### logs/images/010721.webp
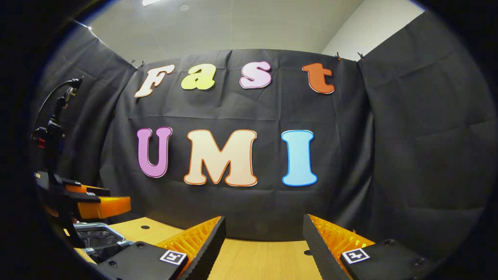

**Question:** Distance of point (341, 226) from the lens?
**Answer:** 651 millimeters.

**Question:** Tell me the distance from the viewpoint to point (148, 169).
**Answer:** 775 millimeters.

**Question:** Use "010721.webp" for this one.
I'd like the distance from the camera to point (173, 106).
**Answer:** 878 millimeters.

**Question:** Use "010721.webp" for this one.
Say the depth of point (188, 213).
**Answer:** 719 millimeters.

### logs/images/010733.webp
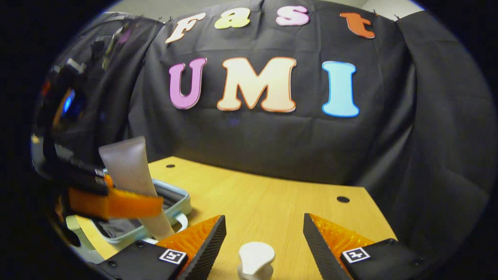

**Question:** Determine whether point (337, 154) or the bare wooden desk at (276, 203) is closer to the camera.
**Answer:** The bare wooden desk at (276, 203).

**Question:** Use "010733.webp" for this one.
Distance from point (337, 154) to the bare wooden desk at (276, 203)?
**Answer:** 401 millimeters.

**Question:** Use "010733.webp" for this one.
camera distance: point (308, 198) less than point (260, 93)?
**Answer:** Yes.

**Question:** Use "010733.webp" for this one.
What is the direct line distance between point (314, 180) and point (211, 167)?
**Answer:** 547 millimeters.

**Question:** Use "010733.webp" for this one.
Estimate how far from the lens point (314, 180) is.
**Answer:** 713 millimeters.

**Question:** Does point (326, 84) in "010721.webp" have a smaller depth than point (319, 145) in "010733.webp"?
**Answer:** No.

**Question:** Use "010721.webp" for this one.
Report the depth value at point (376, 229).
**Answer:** 528 millimeters.

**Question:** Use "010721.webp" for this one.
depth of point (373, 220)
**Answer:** 580 millimeters.

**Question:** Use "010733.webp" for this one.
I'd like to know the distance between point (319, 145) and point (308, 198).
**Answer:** 288 millimeters.

